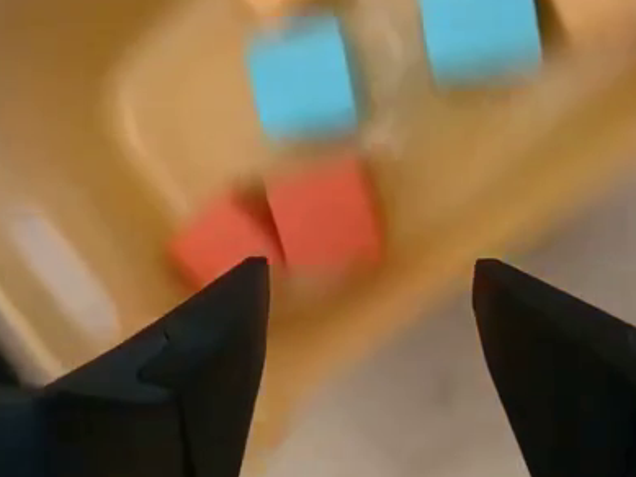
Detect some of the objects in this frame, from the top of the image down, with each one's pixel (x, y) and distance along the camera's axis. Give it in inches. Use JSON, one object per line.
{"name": "blue cube", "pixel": [301, 77], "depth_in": 6.1}
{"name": "orange cube", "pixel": [324, 213], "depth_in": 6.3}
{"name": "orange cube", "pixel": [232, 229], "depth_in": 6.6}

